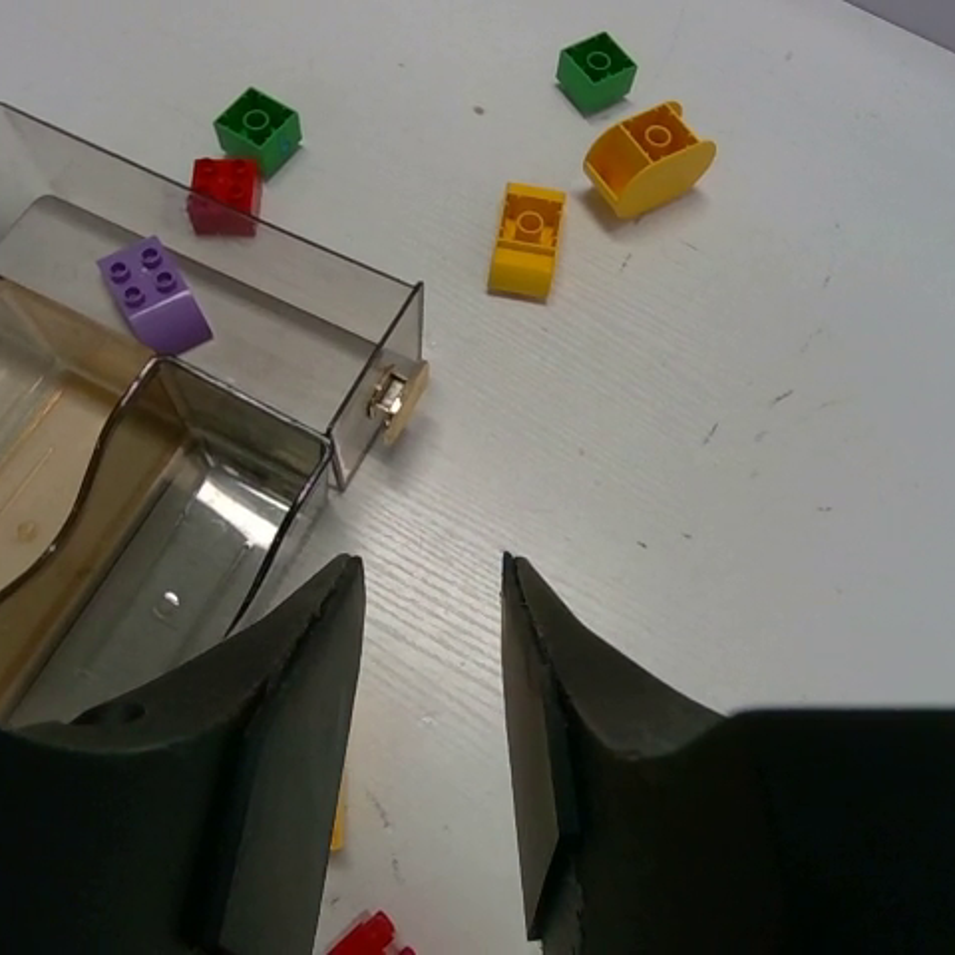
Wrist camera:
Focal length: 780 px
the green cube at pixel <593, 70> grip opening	0.040 meters
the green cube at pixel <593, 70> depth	0.436 meters
